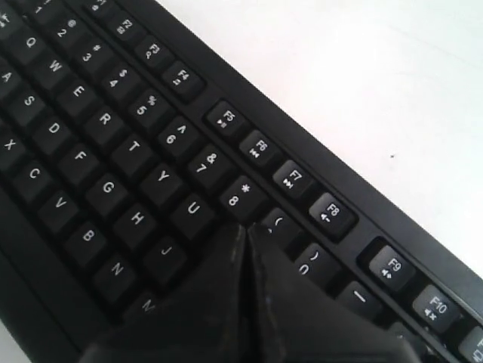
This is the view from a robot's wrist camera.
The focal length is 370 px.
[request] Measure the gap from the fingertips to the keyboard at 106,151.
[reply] 3.3 inches.
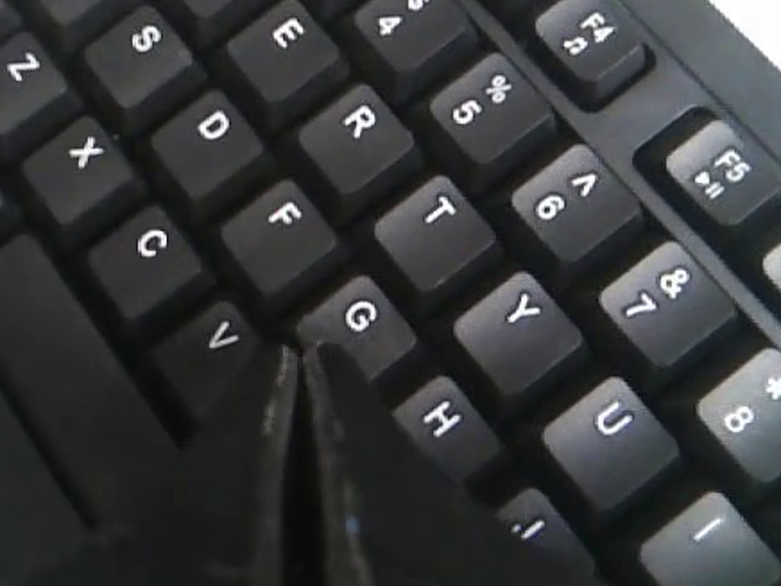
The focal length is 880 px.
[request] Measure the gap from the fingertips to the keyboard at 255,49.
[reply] 2.5 inches.
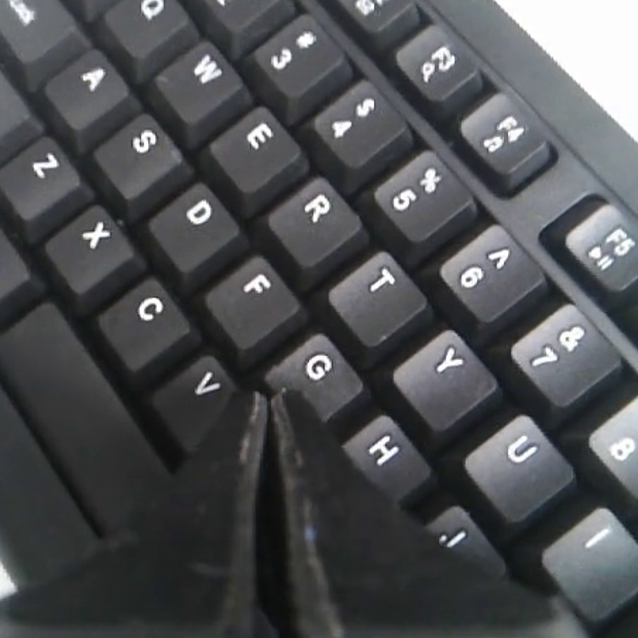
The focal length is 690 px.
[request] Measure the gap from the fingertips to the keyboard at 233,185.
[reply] 2.2 inches.
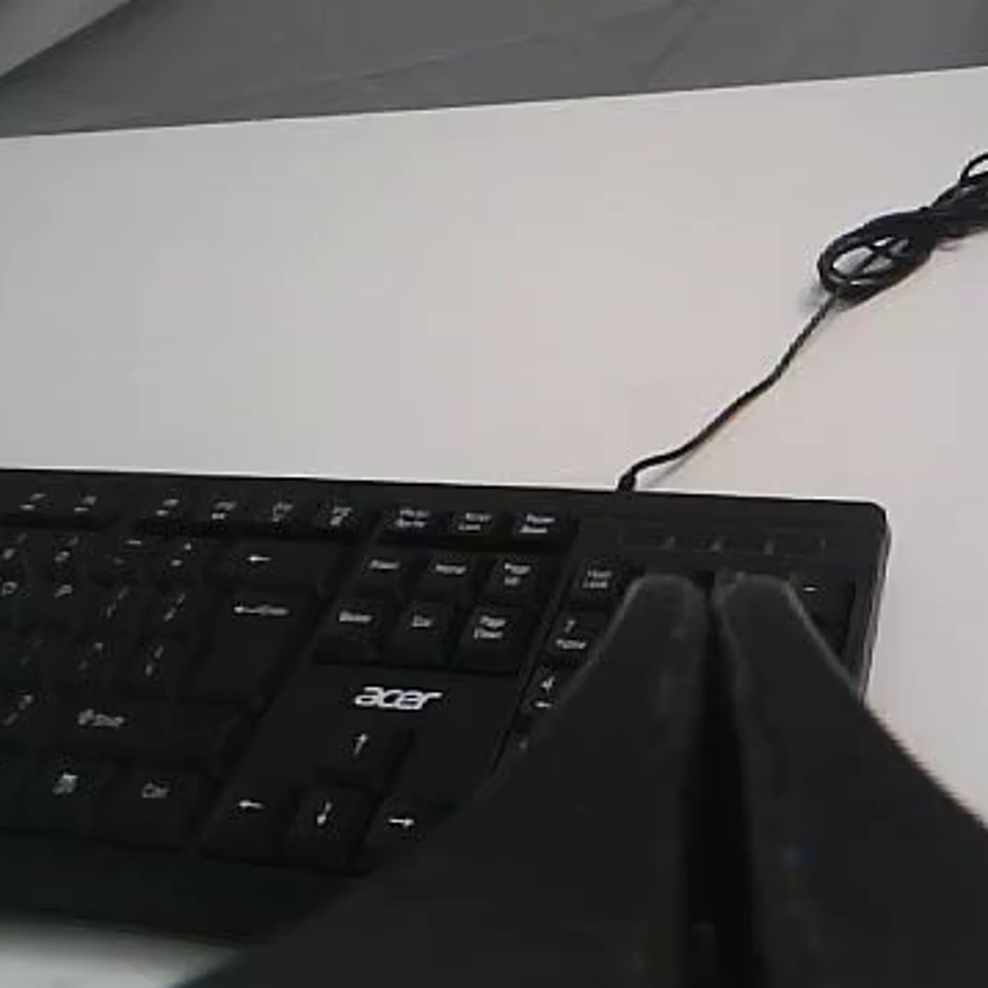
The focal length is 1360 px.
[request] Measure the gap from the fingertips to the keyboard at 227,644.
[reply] 11.1 inches.
